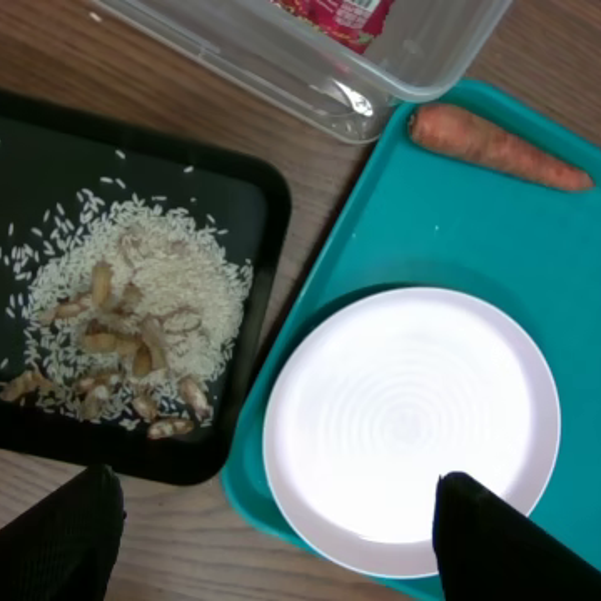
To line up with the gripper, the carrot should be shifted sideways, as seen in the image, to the left.
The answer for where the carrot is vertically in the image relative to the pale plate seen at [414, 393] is up.
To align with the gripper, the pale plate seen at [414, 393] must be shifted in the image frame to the left.
